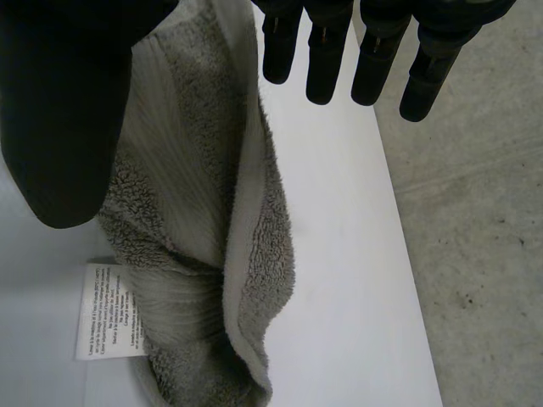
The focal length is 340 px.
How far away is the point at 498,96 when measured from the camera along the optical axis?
1.835 feet

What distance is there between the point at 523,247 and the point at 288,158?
1.321ft

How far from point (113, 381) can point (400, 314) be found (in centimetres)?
42.4

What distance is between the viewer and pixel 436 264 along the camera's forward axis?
0.569 m

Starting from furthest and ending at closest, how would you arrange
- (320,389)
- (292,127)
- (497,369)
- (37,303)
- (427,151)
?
(427,151) > (497,369) > (292,127) > (320,389) > (37,303)

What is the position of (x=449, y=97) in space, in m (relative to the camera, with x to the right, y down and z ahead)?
(0.333, -0.191, 0.611)

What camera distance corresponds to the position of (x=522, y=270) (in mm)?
491

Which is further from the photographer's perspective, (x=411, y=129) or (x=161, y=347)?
(x=411, y=129)

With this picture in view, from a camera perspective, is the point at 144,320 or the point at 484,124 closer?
the point at 144,320

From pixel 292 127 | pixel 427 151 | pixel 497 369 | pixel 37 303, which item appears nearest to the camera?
pixel 37 303

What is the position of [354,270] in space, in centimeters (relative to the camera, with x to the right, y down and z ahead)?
(10.3, 8.4, 40.0)

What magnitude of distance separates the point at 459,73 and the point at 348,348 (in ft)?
1.780

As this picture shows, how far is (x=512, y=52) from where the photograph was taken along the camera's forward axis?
559 millimetres

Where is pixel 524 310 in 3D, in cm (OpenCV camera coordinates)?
(37.2, 16.0, 48.0)

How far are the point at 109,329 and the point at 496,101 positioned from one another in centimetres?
65.2

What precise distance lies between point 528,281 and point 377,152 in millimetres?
309

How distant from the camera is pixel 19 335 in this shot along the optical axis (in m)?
0.141

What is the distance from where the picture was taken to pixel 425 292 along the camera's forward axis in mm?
571

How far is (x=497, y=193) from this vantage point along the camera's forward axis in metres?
0.532

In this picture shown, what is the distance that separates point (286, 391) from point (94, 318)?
0.159 m

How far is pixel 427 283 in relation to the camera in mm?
572

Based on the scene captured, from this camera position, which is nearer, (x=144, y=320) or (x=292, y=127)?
(x=144, y=320)

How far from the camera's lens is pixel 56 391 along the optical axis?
145 mm
